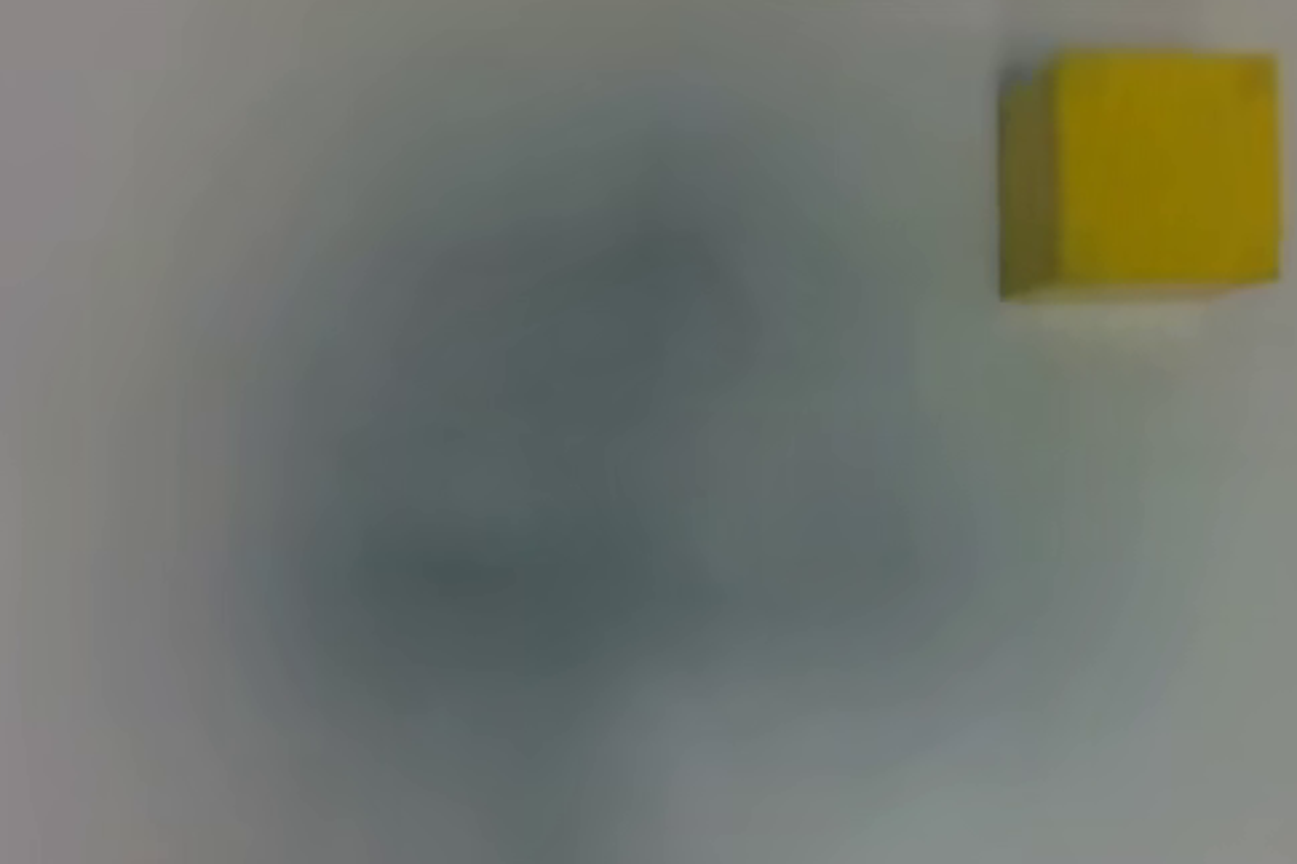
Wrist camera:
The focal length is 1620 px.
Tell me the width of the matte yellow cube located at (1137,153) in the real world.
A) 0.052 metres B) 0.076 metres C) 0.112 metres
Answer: A
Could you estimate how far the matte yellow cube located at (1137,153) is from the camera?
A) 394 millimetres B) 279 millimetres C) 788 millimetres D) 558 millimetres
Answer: B
